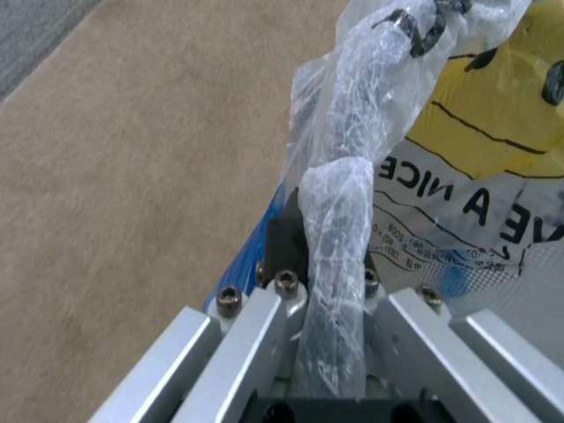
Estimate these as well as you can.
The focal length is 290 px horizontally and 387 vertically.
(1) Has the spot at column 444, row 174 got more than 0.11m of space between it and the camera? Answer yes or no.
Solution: yes
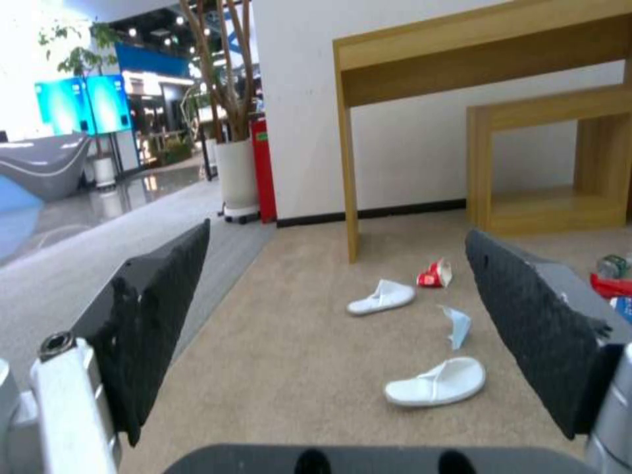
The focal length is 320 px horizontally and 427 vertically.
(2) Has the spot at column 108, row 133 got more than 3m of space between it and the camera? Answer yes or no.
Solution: yes
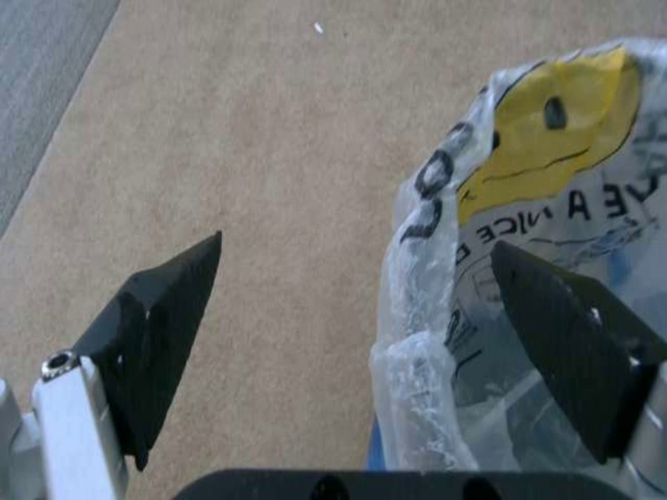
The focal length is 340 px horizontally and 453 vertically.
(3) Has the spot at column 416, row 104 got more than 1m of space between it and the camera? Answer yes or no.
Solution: no
